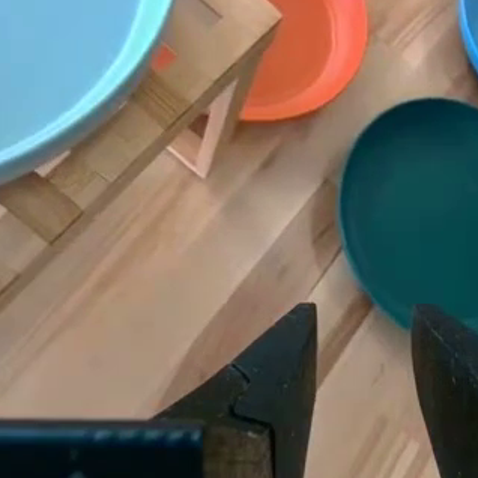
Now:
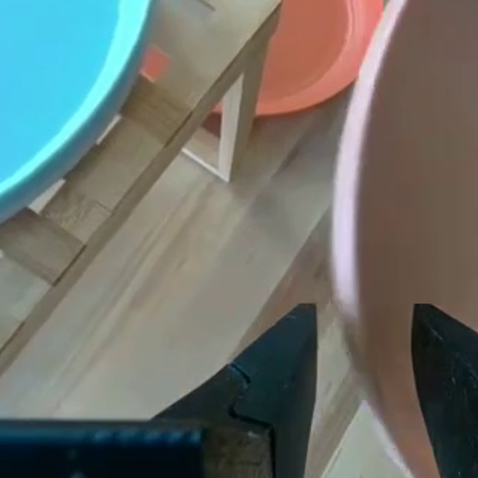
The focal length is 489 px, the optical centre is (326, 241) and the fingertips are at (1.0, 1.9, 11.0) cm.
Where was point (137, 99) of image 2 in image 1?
[144, 88]
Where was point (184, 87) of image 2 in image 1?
[185, 83]
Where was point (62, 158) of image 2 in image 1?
[79, 129]
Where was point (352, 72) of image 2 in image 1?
[332, 91]
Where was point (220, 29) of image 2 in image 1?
[224, 35]
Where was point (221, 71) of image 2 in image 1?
[221, 73]
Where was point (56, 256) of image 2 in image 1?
[55, 218]
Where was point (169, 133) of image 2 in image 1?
[169, 120]
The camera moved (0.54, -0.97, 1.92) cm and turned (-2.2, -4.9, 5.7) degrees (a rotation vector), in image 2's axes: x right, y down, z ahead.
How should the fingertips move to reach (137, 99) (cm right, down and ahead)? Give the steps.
In image 1: (144, 88)
Lens distortion: small
Without the rotation = (144, 88) rotated by (2.2, 4.9, -5.7) degrees = (174, 88)
Disparity in x = 174 − 137 = 37 px
Pixels from centre = 174 − 326 = -152 px
Depth = (focal length × move right − pixels from centre × move ahead) / disparity = (489 × 0.54 − (-152) × 1.92) / 37 = (264.06 − (-291.84)) / 37 = 555.9 / 37 = 15.0 cm
Right of the camera = (x − centre x) × depth / focal length = (137 − 326) × 15.0 / 489 = -5.8 cm
Down from the camera = (y − centre y) × depth / focal length = (99 − 241) × 15.0 / 489 = -4.4 cm
From the fingertips = (right, down, depth) − fingertips = (-5.8, -4.4, 15.0) − (1.0, 1.9, 11.0) = (-6.8, -6.3, 4.0) cm
Between the fingers? no
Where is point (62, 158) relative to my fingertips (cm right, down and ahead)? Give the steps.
In image 1: (79, 129)
Lens distortion: small
Without the rotation = (79, 129) rotated by (2.2, 4.9, -5.7) degrees = (117, 136)
Disparity in x = 117 − 62 = 55 px
Pixels from centre = 117 − 326 = -209 px
Depth = (focal length × move right − pixels from centre × move ahead) / disparity = (489 × 0.54 − (-209) × 1.92) / 55 = (264.06 − (-401.28)) / 55 = 665.34 / 55 = 12.1 cm
Right of the camera = (x − centre x) × depth / focal length = (62 − 326) × 12.1 / 489 = -6.5 cm
Down from the camera = (y − centre y) × depth / focal length = (158 − 241) × 12.1 / 489 = -2.1 cm
From the fingertips = (right, down, depth) − fingertips = (-6.5, -2.1, 12.1) − (1.0, 1.9, 11.0) = (-7.5, -4.0, 1.1) cm
Between the fingers? no
